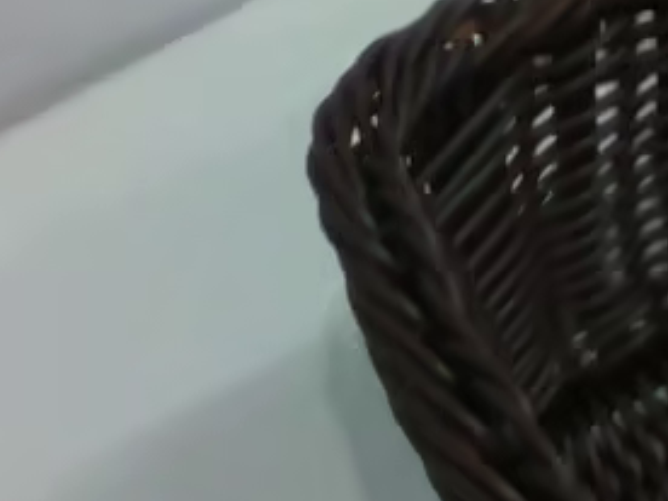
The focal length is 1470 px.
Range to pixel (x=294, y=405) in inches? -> The image puts pixel (x=294, y=405) at a depth of 15.2 in.
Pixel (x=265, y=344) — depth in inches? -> The image puts pixel (x=265, y=344) at a depth of 15.7 in.
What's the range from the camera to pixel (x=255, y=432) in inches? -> In this image, the depth of pixel (x=255, y=432) is roughly 15.1 in.
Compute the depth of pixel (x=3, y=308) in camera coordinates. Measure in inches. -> The z-distance from the camera to pixel (x=3, y=308) is 16.8 in.
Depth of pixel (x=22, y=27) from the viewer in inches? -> From the viewpoint of this photo, pixel (x=22, y=27) is 17.5 in away.
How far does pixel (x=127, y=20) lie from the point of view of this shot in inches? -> Seen from the camera, pixel (x=127, y=20) lies at a depth of 18.2 in.
